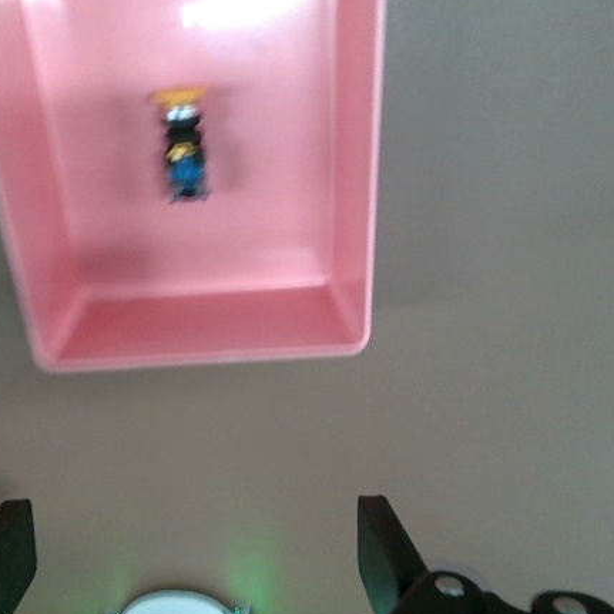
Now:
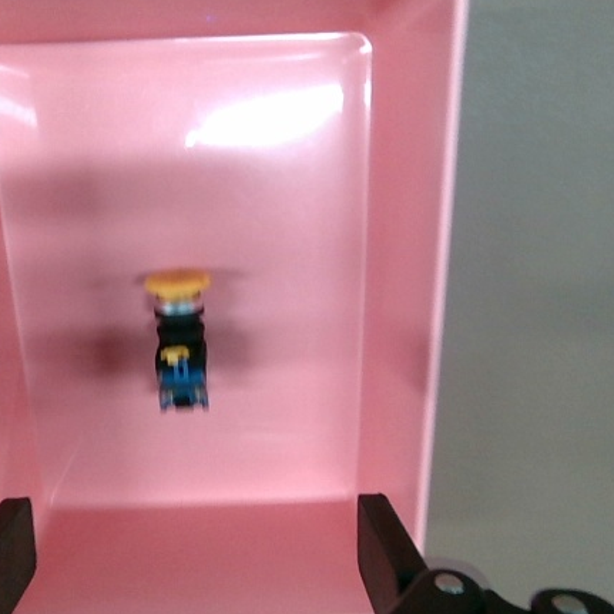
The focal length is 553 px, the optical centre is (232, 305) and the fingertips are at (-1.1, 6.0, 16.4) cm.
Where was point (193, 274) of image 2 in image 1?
[191, 88]
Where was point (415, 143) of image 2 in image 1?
out of view
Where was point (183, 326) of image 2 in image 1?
[185, 128]
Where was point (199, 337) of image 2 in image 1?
[199, 139]
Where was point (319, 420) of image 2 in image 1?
[300, 222]
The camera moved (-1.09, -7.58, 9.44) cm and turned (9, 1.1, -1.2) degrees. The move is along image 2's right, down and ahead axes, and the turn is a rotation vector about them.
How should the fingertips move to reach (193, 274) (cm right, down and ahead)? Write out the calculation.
Same point in image 1: (191, 88)
Lens distortion: small
Corrected for the turn = (191, 88) rotated by (-9, -1.1, 1.2) degrees = (186, 182)
Parallax in y = 182 - 274 = -92 px
Pixels from centre = 182 - 305 = -123 px
Depth = (focal length × move down - pixels from centre × move ahead) / parallax = (553 × (-7.58) - (-123) × 9.44) / (-92) = (-4191.74 - (-1161.12)) / (-92) = -3030.62 / (-92) = 32.9 cm
Right of the camera = (x - centre x) × depth / focal length = (193 - 232) × 32.9 / 553 = -2.3 cm
Down from the camera = (y - centre y) × depth / focal length = (274 - 305) × 32.9 / 553 = -1.8 cm
From the fingertips = (right, down, depth) - fingertips = (-2.3, -1.8, 32.9) - (-1.1, 6.0, 16.4) = (-1.2, -7.8, 16.5) cm
If I closed now, would that point be between the fingertips? no
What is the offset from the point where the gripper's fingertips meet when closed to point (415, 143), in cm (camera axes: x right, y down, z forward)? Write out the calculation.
Same point in image 1: out of view, so can't triangulate
Depth by eye ≈ 25.8 cm
Right of the camera = (x - centre x) × depth / focal length = (415 - 232) × 25.8 / 553 = 8.5 cm
Down from the camera = (y - centre y) × depth / focal length = (143 - 305) × 25.8 / 553 = -7.6 cm
From the fingertips = (right, down, depth) - fingertips = (8.5, -7.6, 25.8) - (-1.1, 6.0, 16.4) = (9.6, -13.6, 9.4) cm
If I closed now, would that point be between the fingertips? no
